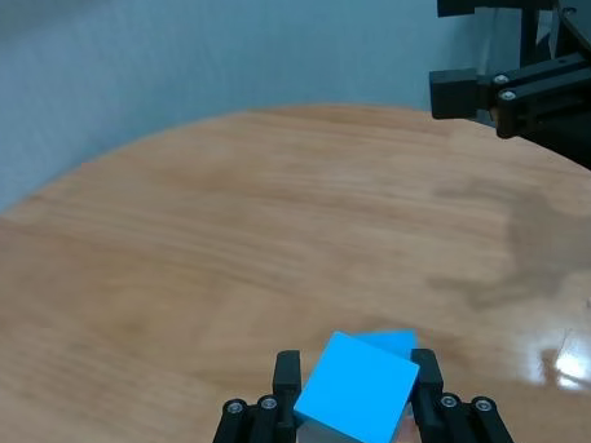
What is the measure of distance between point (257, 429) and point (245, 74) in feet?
1.78

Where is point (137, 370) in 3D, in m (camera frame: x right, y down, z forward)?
(-0.098, 0.092, 0.318)

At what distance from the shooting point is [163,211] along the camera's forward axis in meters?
0.42

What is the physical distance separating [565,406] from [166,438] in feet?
0.72

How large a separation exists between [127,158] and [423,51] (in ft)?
2.32

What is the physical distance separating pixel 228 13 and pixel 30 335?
39.5 centimetres

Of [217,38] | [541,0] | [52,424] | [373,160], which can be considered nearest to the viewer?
[541,0]

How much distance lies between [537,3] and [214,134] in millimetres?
319

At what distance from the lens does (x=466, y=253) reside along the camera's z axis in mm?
344

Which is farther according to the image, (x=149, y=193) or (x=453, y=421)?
(x=149, y=193)

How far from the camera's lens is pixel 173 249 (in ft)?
1.27

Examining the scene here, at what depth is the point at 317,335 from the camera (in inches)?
12.47

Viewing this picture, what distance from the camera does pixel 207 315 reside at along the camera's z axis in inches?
13.41

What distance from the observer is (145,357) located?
1.065ft

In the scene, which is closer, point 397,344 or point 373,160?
point 397,344

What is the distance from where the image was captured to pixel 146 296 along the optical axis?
0.36 m

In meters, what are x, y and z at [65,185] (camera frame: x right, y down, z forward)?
(-0.206, -0.032, 0.466)

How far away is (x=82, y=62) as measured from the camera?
0.46 metres

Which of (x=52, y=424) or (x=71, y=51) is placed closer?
(x=52, y=424)

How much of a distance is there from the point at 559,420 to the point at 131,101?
45.8cm

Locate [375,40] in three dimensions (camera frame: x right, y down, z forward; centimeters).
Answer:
(13.3, -29.8, 83.4)

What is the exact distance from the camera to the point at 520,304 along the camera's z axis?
1.014 ft

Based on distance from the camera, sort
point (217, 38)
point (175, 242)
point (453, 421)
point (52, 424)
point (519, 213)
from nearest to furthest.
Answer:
point (453, 421) → point (52, 424) → point (519, 213) → point (175, 242) → point (217, 38)
